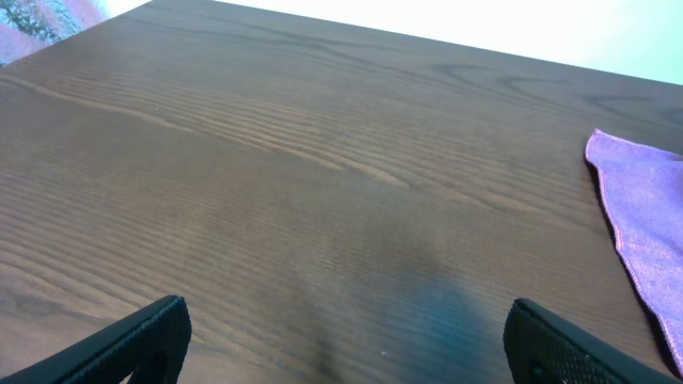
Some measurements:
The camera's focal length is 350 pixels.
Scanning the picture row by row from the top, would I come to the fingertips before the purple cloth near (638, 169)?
No
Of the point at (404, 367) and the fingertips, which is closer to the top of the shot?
The fingertips
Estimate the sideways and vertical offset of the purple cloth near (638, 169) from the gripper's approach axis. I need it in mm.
Right 306 mm and down 63 mm
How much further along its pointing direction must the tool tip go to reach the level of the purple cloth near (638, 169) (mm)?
261 mm
